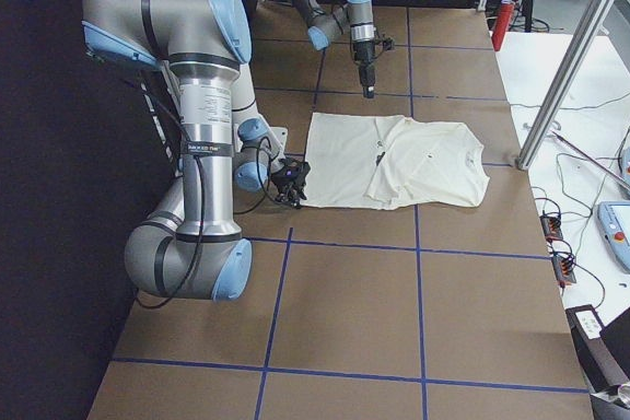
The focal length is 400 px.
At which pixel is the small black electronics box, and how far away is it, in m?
(550, 224), 1.378 m
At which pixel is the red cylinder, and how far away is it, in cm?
(505, 16), 196.3 cm
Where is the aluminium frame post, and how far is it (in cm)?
(560, 90), 117.3 cm
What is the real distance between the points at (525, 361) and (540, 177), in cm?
84.0
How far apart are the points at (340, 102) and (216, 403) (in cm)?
124.8
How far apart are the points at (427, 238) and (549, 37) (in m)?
1.697
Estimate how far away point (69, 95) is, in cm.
86.6
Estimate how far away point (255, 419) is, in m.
0.953
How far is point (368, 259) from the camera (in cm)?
121.4
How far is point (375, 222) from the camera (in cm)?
129.8
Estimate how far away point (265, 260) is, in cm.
120.9
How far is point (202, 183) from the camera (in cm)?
69.1
